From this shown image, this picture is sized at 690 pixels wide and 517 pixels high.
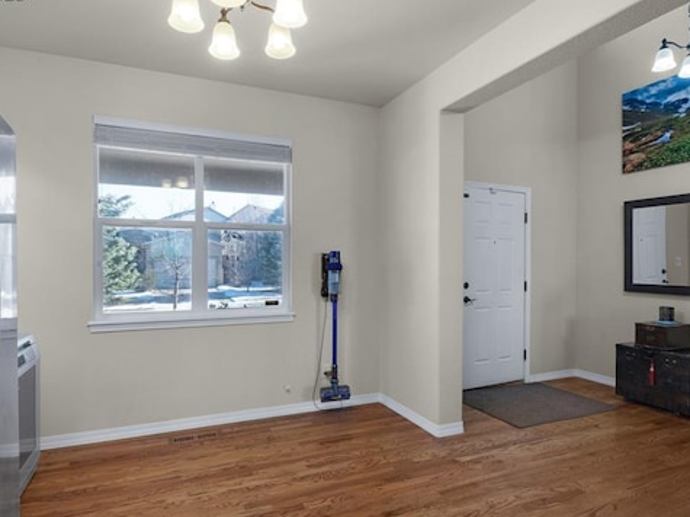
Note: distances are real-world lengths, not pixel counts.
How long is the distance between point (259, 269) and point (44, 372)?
175 cm

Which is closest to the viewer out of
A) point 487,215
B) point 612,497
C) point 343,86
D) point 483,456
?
point 612,497

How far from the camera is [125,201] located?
3.23 meters

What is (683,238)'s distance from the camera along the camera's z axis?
4.33 m

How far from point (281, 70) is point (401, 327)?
233cm

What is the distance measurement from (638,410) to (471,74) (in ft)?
10.8

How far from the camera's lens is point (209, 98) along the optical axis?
3456 millimetres

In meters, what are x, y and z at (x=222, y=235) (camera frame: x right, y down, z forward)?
(-1.03, -0.19, 3.57)

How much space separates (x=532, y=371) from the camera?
503 cm

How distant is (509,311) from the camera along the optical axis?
491cm

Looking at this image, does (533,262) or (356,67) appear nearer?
(356,67)

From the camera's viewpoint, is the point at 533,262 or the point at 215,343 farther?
the point at 533,262

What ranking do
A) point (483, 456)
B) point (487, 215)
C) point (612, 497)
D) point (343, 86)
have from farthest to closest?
point (487, 215) → point (343, 86) → point (483, 456) → point (612, 497)

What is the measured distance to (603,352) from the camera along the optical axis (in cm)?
499

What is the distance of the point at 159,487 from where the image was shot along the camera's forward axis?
8.19 ft

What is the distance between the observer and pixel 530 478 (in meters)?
2.76

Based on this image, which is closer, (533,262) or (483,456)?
(483,456)

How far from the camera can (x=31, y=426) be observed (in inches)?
97.1

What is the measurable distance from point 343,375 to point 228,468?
145cm

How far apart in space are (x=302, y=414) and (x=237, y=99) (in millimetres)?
2724

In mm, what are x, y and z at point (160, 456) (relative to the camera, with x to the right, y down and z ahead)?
(-1264, 1354, 2873)

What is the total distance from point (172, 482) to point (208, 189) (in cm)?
215

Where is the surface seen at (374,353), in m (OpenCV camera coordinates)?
(0.26, 0.90, 4.12)
